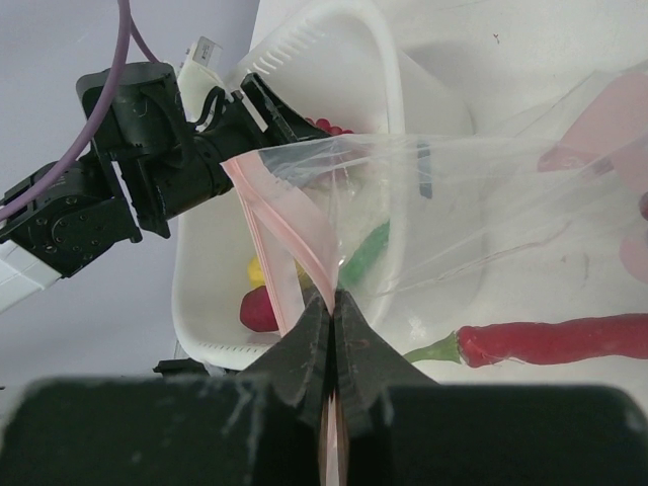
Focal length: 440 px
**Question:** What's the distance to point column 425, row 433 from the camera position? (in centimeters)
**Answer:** 3.1

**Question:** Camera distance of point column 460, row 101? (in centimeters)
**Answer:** 38.7

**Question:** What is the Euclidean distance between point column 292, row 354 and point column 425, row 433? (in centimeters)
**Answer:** 6.2

